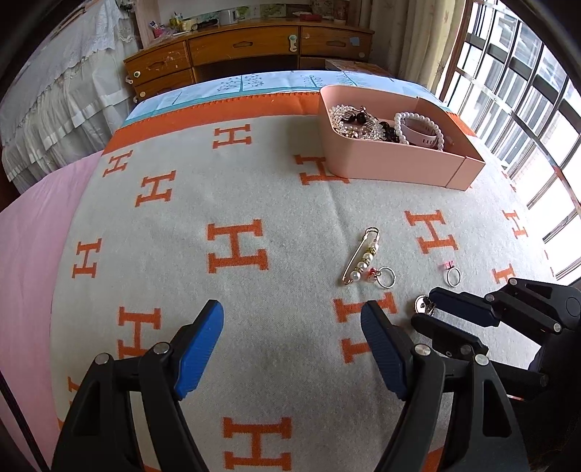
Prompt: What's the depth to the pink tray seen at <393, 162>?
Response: Approximately 18.3 centimeters

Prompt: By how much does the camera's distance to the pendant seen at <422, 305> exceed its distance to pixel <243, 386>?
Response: Approximately 2.2 centimeters

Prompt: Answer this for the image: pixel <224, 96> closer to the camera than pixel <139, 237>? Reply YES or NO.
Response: NO

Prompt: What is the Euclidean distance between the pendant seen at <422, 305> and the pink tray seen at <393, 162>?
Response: Approximately 12.6 centimeters

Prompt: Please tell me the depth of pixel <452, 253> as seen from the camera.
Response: Approximately 16.4 centimeters

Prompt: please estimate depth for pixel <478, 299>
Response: Approximately 10.8 centimeters

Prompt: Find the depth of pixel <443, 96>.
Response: Approximately 65.9 centimeters

